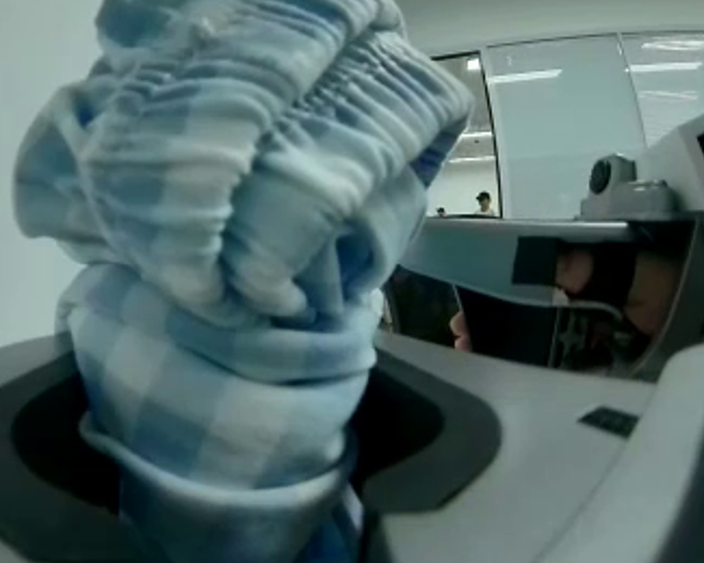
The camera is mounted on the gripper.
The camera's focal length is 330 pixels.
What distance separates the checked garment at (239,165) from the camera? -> 5.6 centimeters.
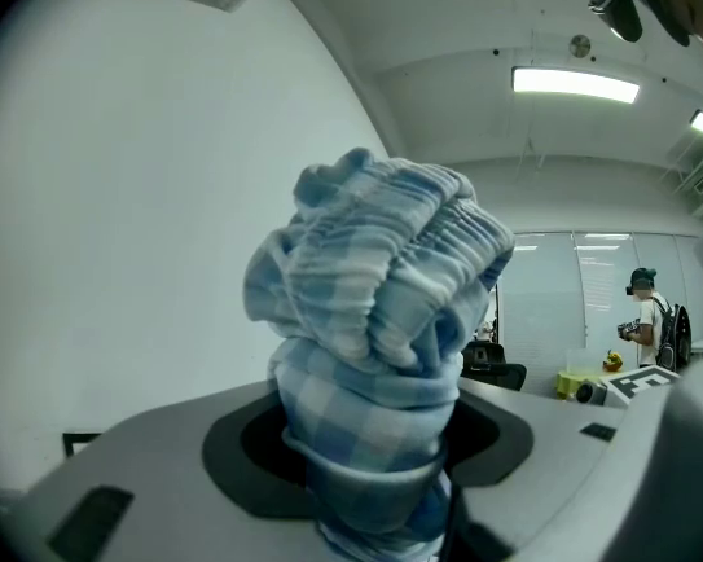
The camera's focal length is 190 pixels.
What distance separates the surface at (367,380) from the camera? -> 6.7 centimeters.
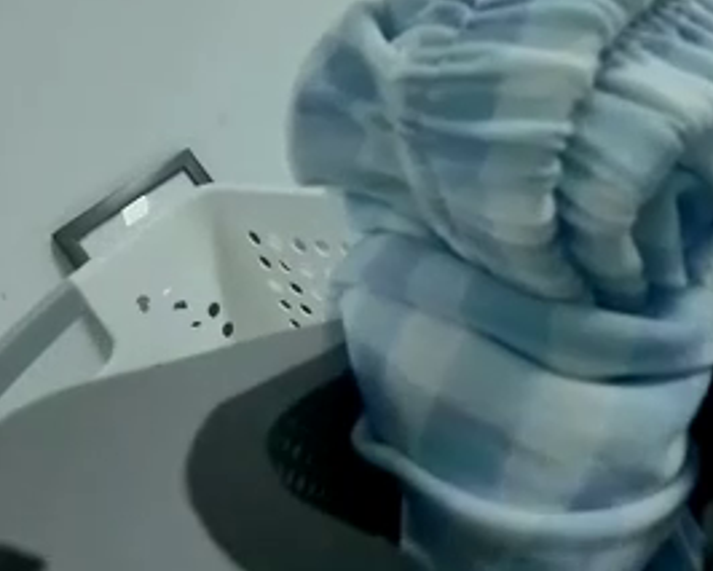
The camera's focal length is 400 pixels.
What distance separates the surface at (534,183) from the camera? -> 4.8 centimeters.
